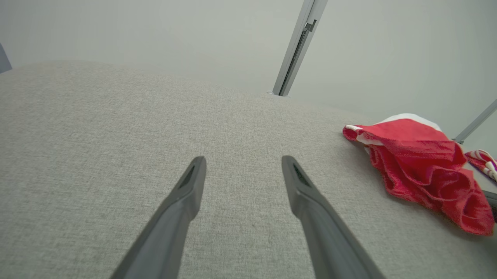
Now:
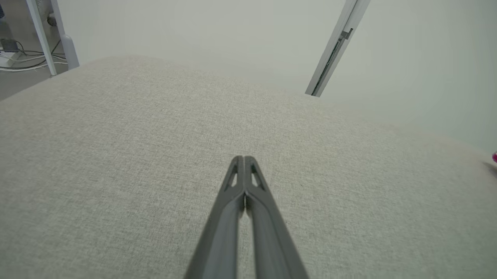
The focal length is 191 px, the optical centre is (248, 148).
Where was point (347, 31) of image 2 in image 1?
[310, 23]
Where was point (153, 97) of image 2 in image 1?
[64, 118]
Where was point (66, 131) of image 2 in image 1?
out of view
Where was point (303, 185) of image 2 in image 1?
[255, 226]
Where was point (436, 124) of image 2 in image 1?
[403, 113]
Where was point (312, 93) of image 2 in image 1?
[280, 89]
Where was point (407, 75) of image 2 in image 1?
[373, 66]
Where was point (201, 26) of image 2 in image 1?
[150, 21]
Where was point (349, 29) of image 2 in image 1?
[313, 20]
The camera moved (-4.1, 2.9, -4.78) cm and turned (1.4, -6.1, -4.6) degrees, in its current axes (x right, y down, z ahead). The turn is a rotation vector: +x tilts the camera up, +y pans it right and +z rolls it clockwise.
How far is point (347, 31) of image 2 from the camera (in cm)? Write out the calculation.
Match in image 1: (310, 23)
Lens distortion: small
With the camera's turn undone = (310, 23) rotated by (-1.4, 6.1, 4.6) degrees = (342, 31)
Shift in x = 342 − 347 = -5 px, too small to triangulate
Estimated depth ≈ 64.2 cm
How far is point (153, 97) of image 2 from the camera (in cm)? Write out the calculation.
Match in image 1: (64, 118)
Lens distortion: too large to triangulate
Estimated depth ≈ 26.9 cm
